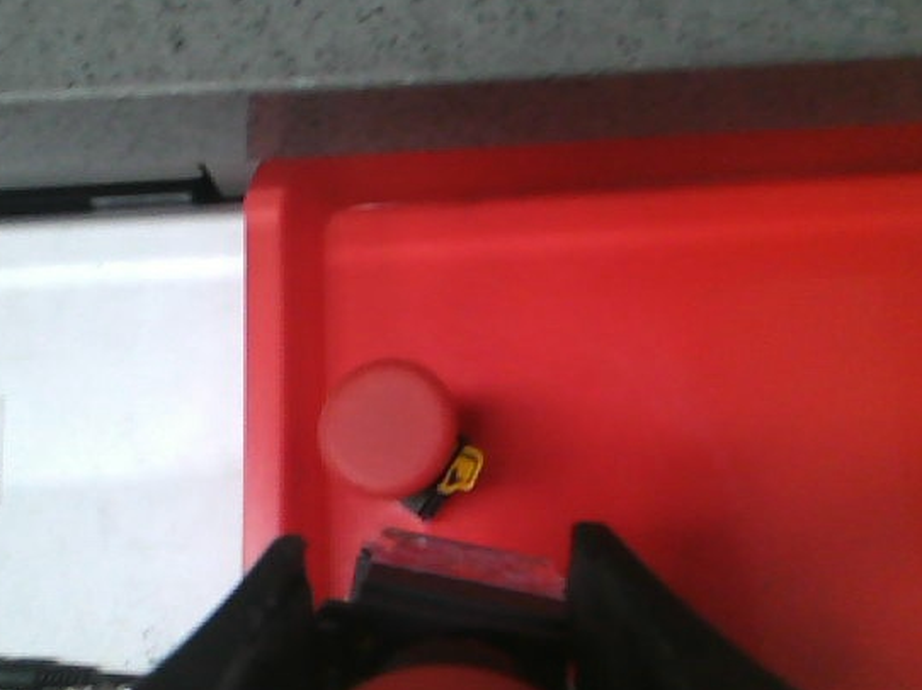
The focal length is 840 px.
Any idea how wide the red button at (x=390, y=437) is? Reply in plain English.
The estimated width of the red button at (x=390, y=437) is 37 mm.
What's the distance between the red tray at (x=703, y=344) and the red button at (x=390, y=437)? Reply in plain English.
The red tray at (x=703, y=344) and the red button at (x=390, y=437) sit about 141 mm from each other.
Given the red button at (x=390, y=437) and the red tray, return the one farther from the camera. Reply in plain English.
Looking at the red button at (x=390, y=437) and the red tray, the one further back is the red tray.
